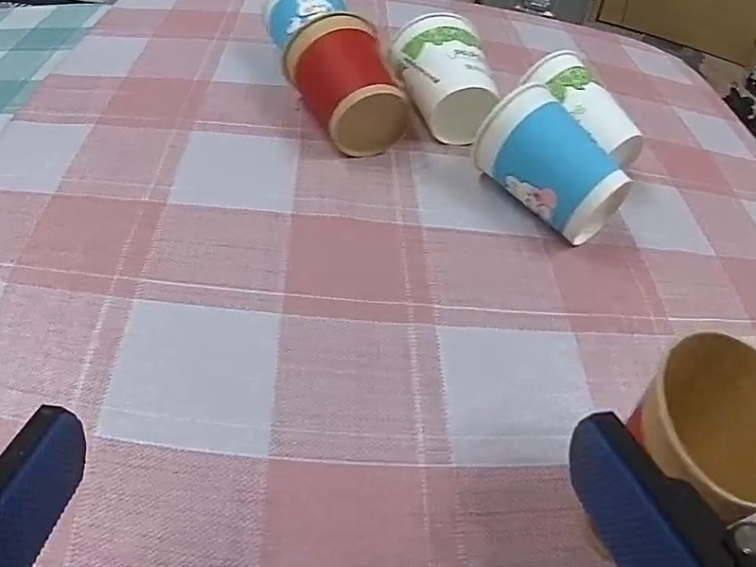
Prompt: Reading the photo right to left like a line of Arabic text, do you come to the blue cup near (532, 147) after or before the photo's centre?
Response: Before

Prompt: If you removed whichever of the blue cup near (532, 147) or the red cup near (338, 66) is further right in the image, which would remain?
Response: The red cup

